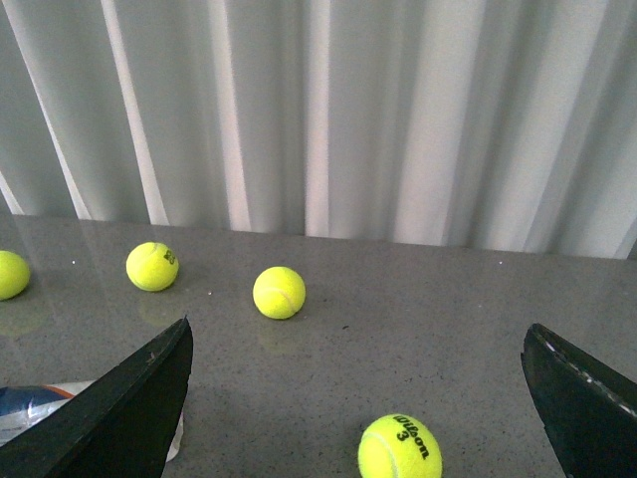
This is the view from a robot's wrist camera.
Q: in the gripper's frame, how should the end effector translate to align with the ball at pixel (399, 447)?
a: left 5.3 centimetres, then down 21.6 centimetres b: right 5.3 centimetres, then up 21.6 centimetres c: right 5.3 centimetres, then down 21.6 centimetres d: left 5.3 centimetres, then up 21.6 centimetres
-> c
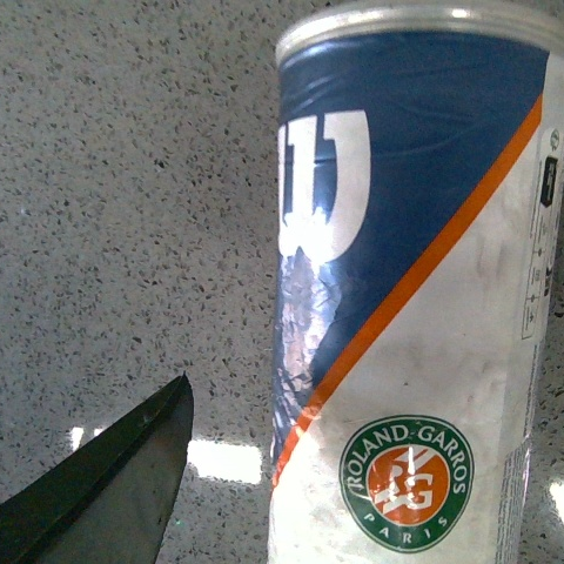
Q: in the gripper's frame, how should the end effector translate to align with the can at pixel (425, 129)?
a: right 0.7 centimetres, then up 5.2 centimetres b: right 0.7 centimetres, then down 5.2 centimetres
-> a
